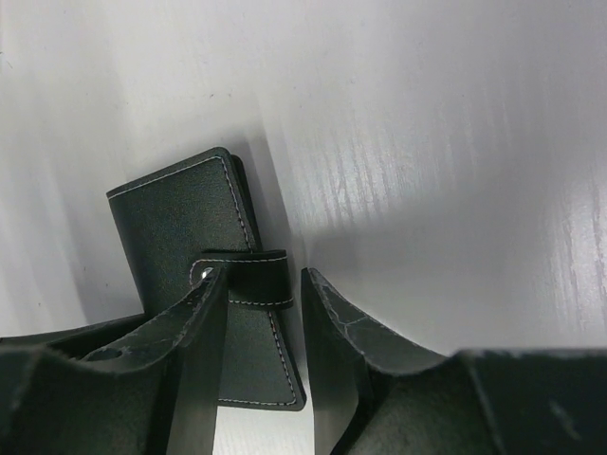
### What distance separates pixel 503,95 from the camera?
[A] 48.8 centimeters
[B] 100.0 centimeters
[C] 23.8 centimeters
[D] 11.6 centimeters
[D] 11.6 centimeters

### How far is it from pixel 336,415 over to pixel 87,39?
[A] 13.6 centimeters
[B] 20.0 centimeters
[B] 20.0 centimeters

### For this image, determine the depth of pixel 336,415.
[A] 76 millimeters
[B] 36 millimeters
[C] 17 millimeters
[A] 76 millimeters

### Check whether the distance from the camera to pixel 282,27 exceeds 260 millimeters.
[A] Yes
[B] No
[B] No

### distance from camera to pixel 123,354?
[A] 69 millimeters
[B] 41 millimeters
[A] 69 millimeters

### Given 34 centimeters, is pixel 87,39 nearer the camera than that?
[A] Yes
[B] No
[A] Yes

